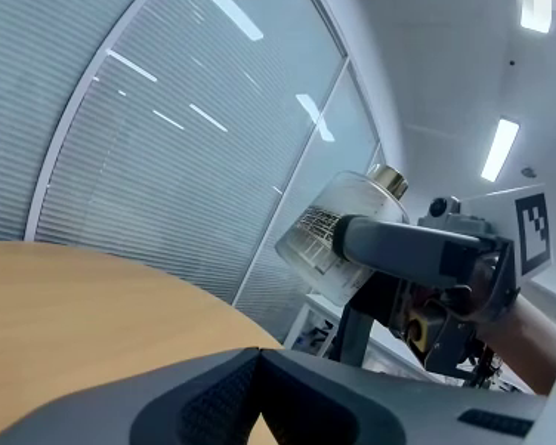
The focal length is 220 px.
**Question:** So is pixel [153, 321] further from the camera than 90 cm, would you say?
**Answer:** no

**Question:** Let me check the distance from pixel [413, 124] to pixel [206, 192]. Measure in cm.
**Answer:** 324.5 cm

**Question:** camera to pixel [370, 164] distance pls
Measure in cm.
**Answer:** 221.7 cm

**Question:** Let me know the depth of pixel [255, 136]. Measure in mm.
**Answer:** 1048 mm

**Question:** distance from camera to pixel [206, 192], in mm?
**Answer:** 958 mm

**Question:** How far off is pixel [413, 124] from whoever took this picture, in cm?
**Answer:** 288.6 cm

